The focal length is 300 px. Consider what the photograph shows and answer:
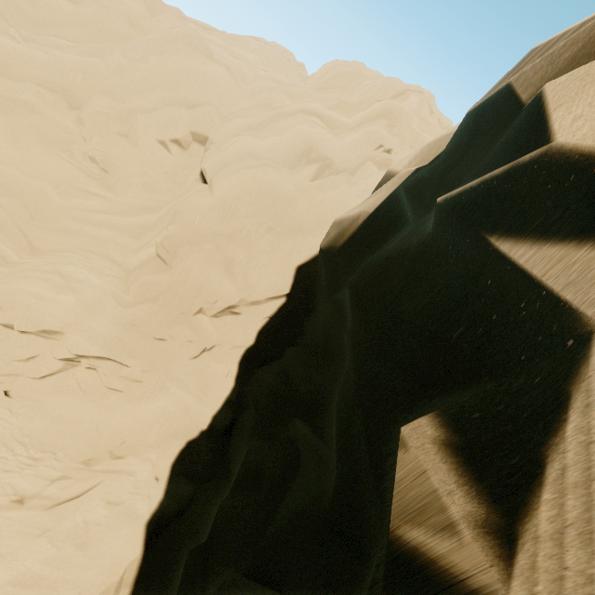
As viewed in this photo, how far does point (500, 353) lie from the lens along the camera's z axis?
1.31 m

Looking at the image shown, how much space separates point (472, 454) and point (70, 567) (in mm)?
10257

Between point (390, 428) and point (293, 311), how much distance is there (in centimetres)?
848

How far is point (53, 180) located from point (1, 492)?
31.2 feet

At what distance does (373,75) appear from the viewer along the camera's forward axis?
1321 cm

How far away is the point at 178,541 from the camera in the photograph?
719cm

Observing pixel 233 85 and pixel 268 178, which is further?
pixel 233 85

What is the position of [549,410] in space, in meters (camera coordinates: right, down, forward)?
(0.81, 0.36, 0.95)

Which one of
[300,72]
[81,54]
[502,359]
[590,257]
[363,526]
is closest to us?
[590,257]

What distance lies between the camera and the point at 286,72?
819 inches

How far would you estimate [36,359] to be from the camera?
30.0ft

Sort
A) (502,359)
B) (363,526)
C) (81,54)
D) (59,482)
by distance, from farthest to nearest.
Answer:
1. (81,54)
2. (59,482)
3. (363,526)
4. (502,359)

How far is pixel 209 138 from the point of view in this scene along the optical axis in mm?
11438

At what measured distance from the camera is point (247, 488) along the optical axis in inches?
161

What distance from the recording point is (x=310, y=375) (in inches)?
256

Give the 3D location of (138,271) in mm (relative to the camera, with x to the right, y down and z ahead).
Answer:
(-5195, -838, 9750)

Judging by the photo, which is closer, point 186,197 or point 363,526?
point 363,526

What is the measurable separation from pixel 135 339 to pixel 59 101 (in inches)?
367

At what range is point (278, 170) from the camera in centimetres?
967

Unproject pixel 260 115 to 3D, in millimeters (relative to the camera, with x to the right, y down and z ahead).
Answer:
(-1361, -6735, 11023)

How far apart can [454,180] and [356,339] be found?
5.70 feet

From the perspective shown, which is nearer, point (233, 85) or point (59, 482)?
point (59, 482)

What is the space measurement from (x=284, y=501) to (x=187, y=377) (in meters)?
7.29
